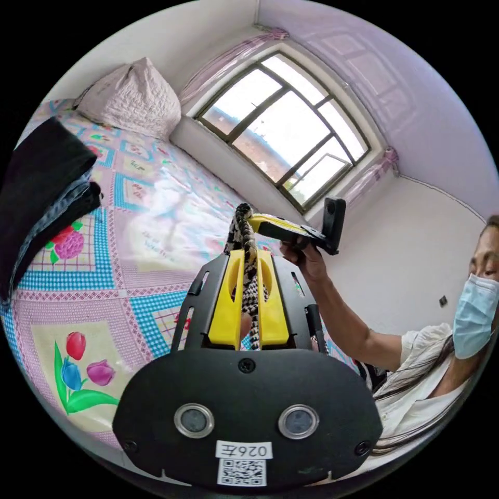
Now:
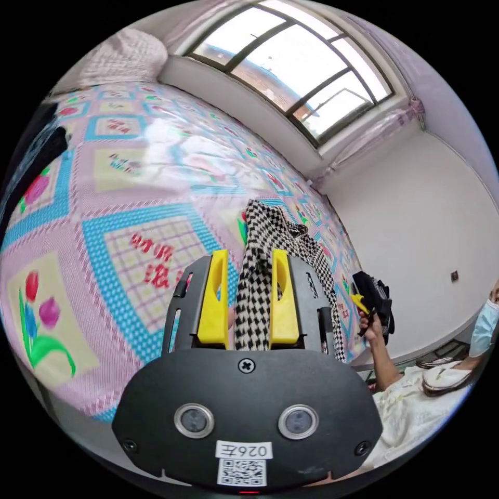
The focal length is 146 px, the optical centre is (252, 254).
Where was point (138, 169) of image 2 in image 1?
[171, 254]
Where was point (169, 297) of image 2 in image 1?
hidden
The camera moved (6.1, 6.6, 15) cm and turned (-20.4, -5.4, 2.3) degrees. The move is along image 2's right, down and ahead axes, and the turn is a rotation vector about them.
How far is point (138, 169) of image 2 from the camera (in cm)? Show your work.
Same point in image 1: (171, 254)
Lens distortion: too large to triangulate
Depth ≈ 24.7 cm
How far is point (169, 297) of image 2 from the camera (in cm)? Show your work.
Same point in image 1: hidden, so can't triangulate
Depth ≈ 21.3 cm
